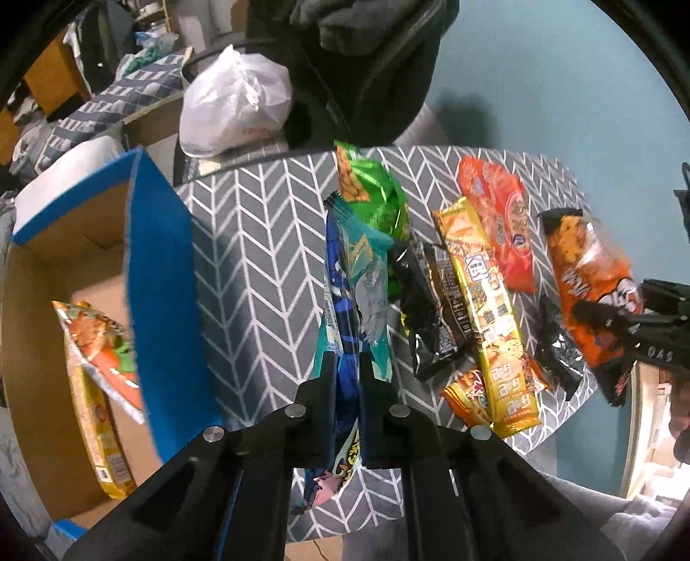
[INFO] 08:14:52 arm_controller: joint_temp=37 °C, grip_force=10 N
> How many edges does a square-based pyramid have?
Eight edges
> Which is closer to the camera if you compare the table at column 259, row 268 and the knotted white plastic sack at column 233, row 108?
table
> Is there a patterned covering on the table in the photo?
Yes, the table has a patterned covering.
> So how far away from us is the glossy teal-and-blue snack packet at column 360, row 298 in this picture in cm?
13.5
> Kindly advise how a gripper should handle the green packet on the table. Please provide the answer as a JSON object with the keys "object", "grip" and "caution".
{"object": "green packet", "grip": "pinch gently near the sealed edge", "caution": "avoid squeezing hard, as the contents may be crushed"}
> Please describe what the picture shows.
The picture shows a black gripper holding packaging above a grey table with a white chevron pattern, where colourful snack packets lie beside an open box with a blue side, while a second gripper holds an orange and black bag at the right.
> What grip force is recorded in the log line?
10 N
